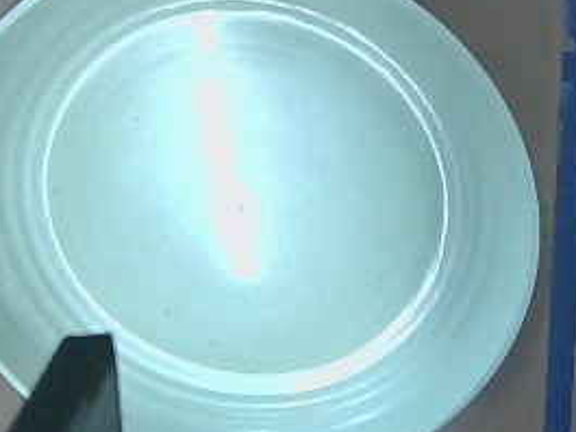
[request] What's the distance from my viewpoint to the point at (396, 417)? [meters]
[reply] 0.36 m.
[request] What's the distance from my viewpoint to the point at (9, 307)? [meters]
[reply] 0.36 m.
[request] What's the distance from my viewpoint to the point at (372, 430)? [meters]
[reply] 0.37 m.
